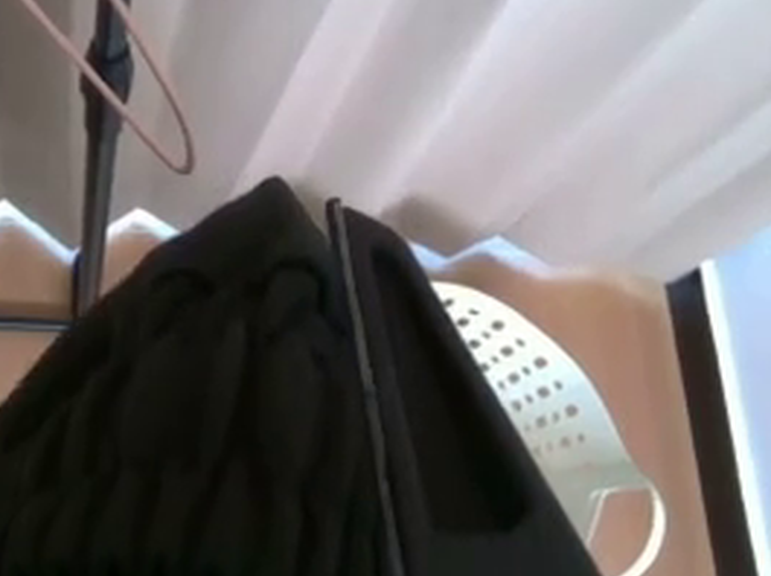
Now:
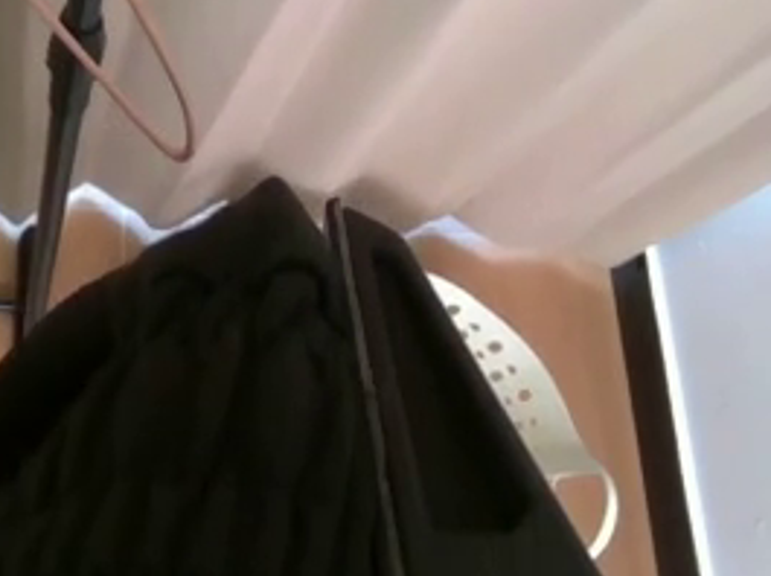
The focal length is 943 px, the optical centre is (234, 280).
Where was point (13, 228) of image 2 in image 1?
[67, 253]
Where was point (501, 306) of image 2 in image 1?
[549, 323]
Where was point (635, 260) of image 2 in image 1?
[691, 275]
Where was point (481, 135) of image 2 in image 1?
[521, 153]
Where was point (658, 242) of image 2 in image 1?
[714, 257]
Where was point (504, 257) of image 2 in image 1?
[555, 275]
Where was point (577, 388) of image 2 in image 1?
[629, 404]
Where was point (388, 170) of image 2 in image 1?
[433, 191]
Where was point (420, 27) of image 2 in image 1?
[451, 49]
